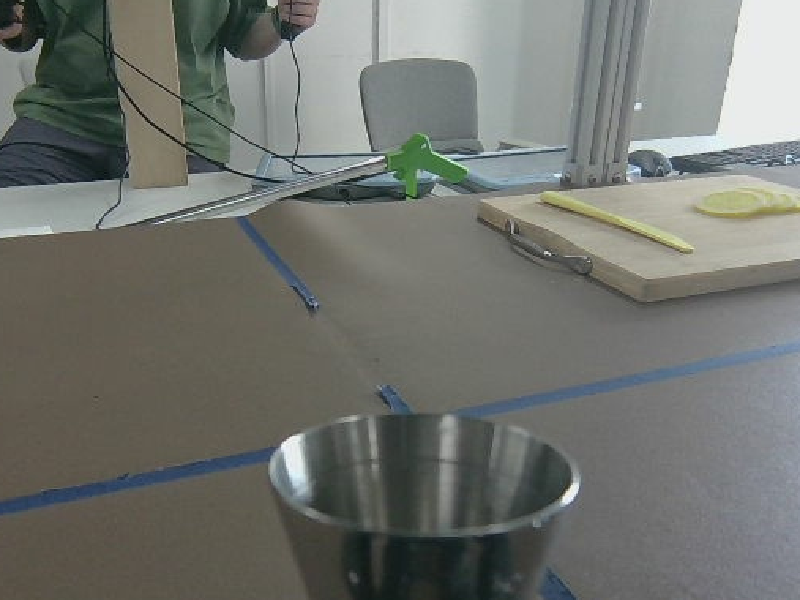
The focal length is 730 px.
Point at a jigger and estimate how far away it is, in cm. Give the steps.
Location: (417, 577)
Edges: (294, 556), (546, 556)
Apparent size = 546 - 294 = 252 px
Actual size ~ 5.6 cm
Distance from the camera = focal length * actual size / apparent size = 730 * 5.6 / 252 = 16.2 cm
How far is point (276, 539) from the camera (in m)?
0.281
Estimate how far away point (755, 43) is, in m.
2.341
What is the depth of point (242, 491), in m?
0.308
